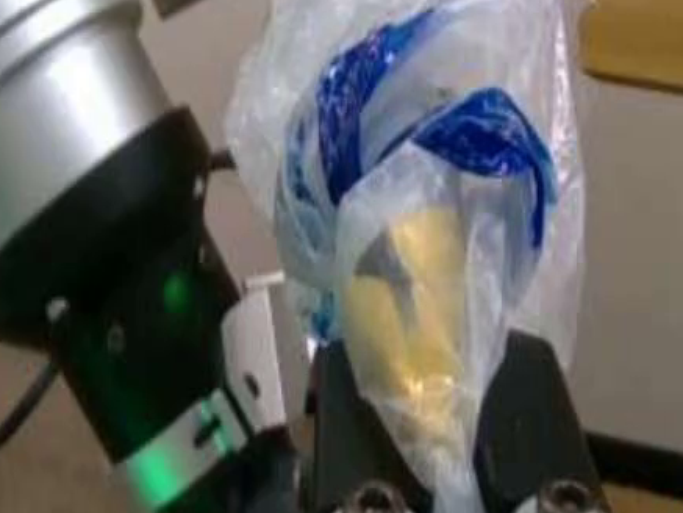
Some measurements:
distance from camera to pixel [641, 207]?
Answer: 99.2 cm.
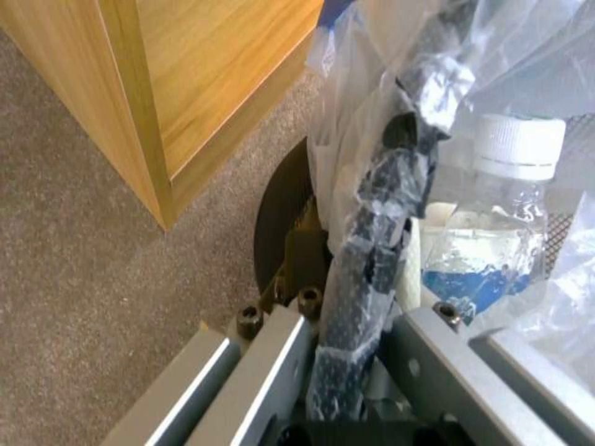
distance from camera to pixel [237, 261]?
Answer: 36.8 cm.
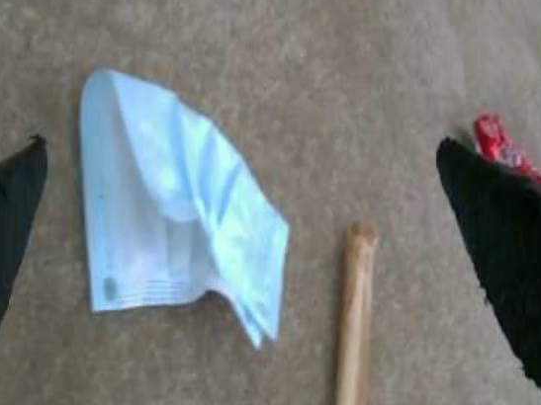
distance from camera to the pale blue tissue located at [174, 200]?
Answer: 21.0 cm.
